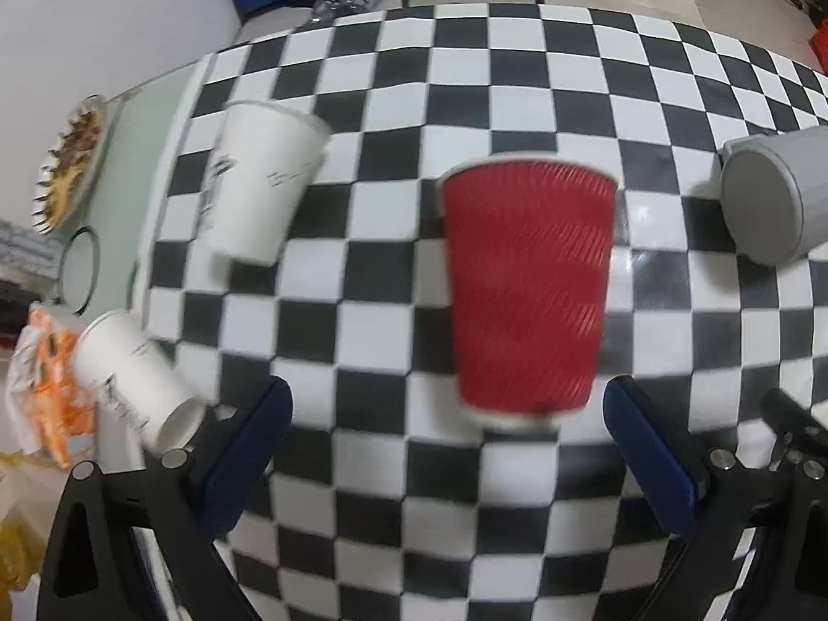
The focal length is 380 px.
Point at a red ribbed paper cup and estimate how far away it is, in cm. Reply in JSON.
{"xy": [527, 290], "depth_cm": 15.0}
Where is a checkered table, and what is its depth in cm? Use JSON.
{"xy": [382, 497], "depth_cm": 19.8}
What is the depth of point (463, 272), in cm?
16.4
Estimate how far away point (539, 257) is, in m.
0.149
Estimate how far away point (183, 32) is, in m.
0.525
